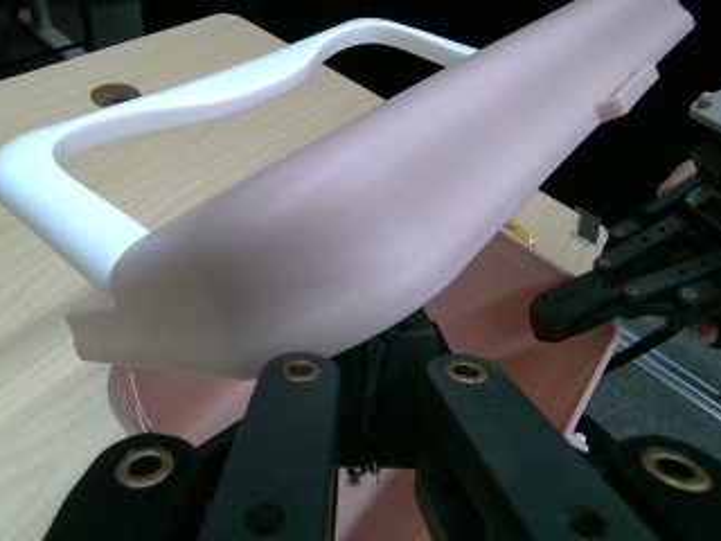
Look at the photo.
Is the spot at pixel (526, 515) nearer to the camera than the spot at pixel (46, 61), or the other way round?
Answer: The spot at pixel (526, 515)
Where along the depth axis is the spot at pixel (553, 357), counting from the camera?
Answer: 29.6 centimetres
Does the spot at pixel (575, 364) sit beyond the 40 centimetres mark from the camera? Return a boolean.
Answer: False
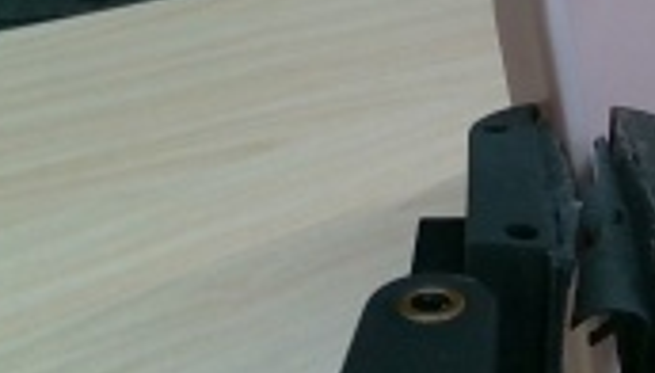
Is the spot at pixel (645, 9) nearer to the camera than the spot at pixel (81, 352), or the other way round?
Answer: The spot at pixel (645, 9)
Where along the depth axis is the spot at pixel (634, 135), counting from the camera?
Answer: 9.6 centimetres
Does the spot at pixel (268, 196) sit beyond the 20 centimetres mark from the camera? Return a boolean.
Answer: True
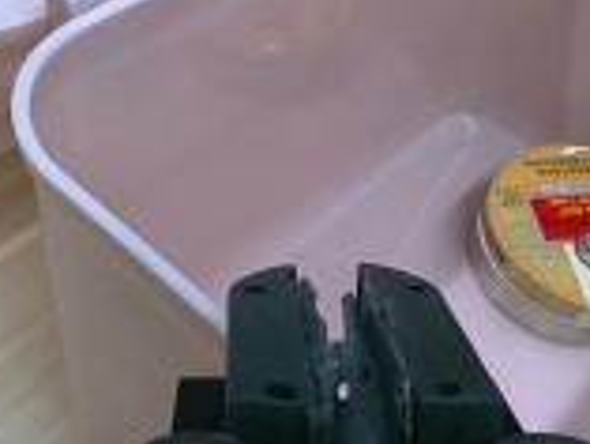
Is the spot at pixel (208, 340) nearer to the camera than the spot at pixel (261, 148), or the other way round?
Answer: The spot at pixel (208, 340)
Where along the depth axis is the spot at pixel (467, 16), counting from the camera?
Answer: 28.7 centimetres
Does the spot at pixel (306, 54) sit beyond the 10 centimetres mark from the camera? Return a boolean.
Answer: True
